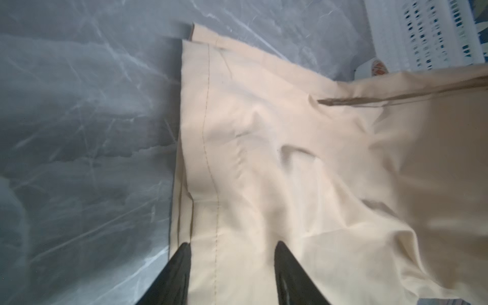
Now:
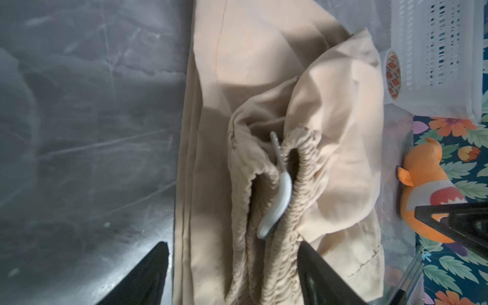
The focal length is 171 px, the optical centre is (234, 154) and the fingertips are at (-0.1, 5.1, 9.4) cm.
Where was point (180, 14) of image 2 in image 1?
[150, 94]
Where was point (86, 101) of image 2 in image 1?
[69, 198]
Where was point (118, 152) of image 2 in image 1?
[103, 237]
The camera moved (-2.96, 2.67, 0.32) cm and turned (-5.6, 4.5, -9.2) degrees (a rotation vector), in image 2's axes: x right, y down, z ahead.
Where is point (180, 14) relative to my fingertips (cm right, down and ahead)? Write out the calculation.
Same point in image 1: (150, 94)
Lens distortion: small, but non-square pixels can throw off triangulation
Depth ≈ 12.4 cm
Right of the camera ≈ -3.9 cm
Down from the camera ≈ -9.5 cm
From the fingertips = (right, down, depth) - fingertips = (-3.9, -9.5, 12.4) - (-0.1, 5.1, 9.4) = (-3.8, -14.6, 3.0) cm
Would closing now pinch that exact spot? no
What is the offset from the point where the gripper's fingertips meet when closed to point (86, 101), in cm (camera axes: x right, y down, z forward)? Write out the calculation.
Same point in image 1: (69, 198)
Lens distortion: small, but non-square pixels can throw off triangulation
Depth ≈ 9.8 cm
Right of the camera ≈ -8.5 cm
Down from the camera ≈ -2.8 cm
From the fingertips = (right, down, depth) - fingertips = (-8.5, -2.8, 9.8) - (-0.1, 5.1, 9.4) = (-8.4, -7.9, 0.4) cm
Would closing now pinch that exact spot? no
